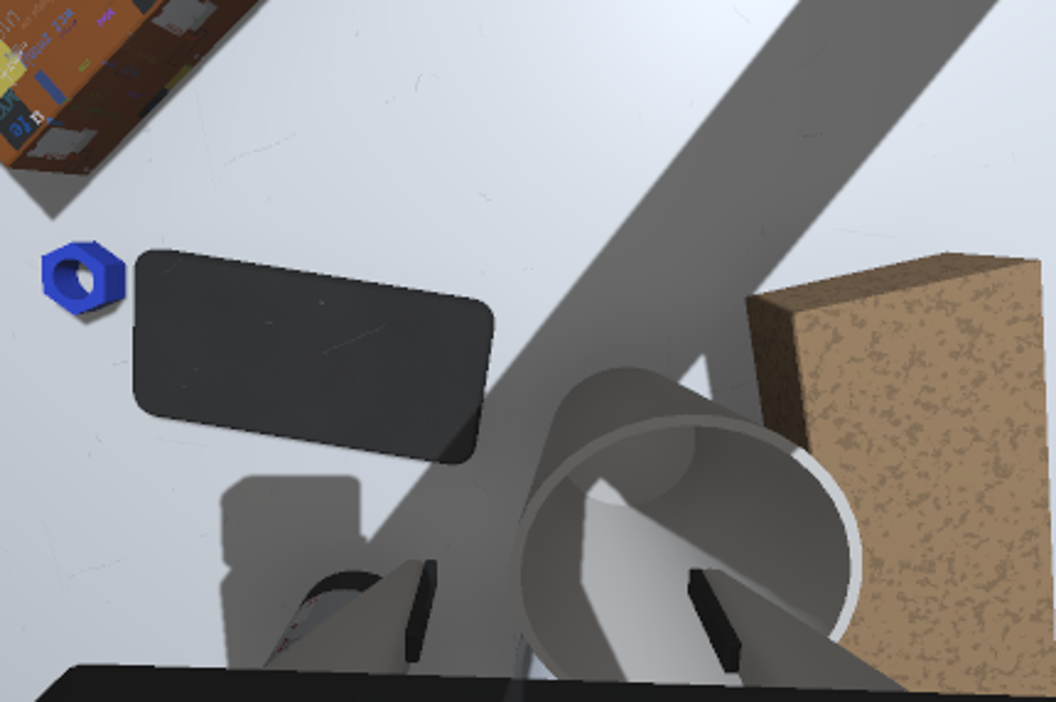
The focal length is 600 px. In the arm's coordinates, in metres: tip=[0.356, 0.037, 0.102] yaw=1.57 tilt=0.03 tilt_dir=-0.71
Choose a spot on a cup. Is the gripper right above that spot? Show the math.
Cup: at (666, 524)
Going straight down, the gripper lands at: (553, 474)
Gap right in the picture ≈ 0.049 m
Gap up in the picture ≈ -0.050 m
Picture right, in the arm's axes = (cos(yaw), sin(yaw)) = (cos(1.57), sin(1.57)) = (0.001, 1.000)
Picture up, in the arm's axes = (-sin(yaw), cos(yaw)) = (-1.000, 0.001)
Move = gap right * picture right + gap up * picture up = 0.049 * (0.001, 1.000) + (-0.050) * (-1.000, 0.001) = (0.050, 0.049) m
Target = tip + move = (0.356, 0.037) + (0.050, 0.049) = (0.406, 0.086) m
Length of the move = sqrt(0.050^2 + 0.049^2) = 0.070 m
Lined up (within 0.02 m)? 0.070 >= 0.02, so no
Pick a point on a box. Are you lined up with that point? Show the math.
Box: at (929, 457)
Going straight down, the gripper lands at: (553, 474)
Gap right in the picture ≈ 0.130 m
Gap up in the picture ≈ -0.009 m, after correcting for the viewing angle (in raw pixels, the point is above the landing spot)
Picture right, in the arm's axes = (cos(yaw), sin(yaw)) = (cos(1.57), sin(1.57)) = (0.001, 1.000)
Picture up, in the arm's axes = (-sin(yaw), cos(yaw)) = (-1.000, 0.001)
Move = gap right * picture right + gap up * picture up = 0.130 * (0.001, 1.000) + (-0.009) * (-1.000, 0.001) = (0.009, 0.130) m
Target = tip + move = (0.356, 0.037) + (0.009, 0.130) = (0.365, 0.167) m
Length of the move = sqrt(0.009^2 + 0.130^2) = 0.130 m
Lined up (within 0.02 m)? 0.130 >= 0.02, so no
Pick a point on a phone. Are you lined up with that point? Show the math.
Phone: at (310, 357)
Going straight down, the gripper lands at: (553, 474)
Gap right in the picture ≈ -0.098 m
Gap up in the picture ≈ 0.013 m
Picture right, in the arm's axes = (cos(yaw), sin(yaw)) = (cos(1.57), sin(1.57)) = (0.001, 1.000)
Picture up, in the arm's axes = (-sin(yaw), cos(yaw)) = (-1.000, 0.001)
Move = gap right * picture right + gap up * picture up = -0.098 * (0.001, 1.000) + 0.013 * (-1.000, 0.001) = (-0.013, -0.098) m
Target = tip + move = (0.356, 0.037) + (-0.013, -0.098) = (0.343, -0.061) m
Length of the move = sqrt((-0.013)^2 + (-0.098)^2) = 0.099 m
Lined up (within 0.02 m)? 0.099 >= 0.02, so no
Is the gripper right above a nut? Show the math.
Nut: at (69, 283)
Going straight down, the gripper lands at: (553, 474)
Gap right in the picture ≈ -0.199 m
Gap up in the picture ≈ 0.042 m
Picture right, in the arm's axes = (cos(yaw), sin(yaw)) = (cos(1.57), sin(1.57)) = (0.001, 1.000)
Picture up, in the arm's axes = (-sin(yaw), cos(yaw)) = (-1.000, 0.001)
Move = gap right * picture right + gap up * picture up = -0.199 * (0.001, 1.000) + 0.042 * (-1.000, 0.001) = (-0.042, -0.199) m
Target = tip + move = (0.356, 0.037) + (-0.042, -0.199) = (0.314, -0.162) m
Length of the move = sqrt((-0.042)^2 + (-0.199)^2) = 0.203 m
Lined up (within 0.02 m)? 0.203 >= 0.02, so no
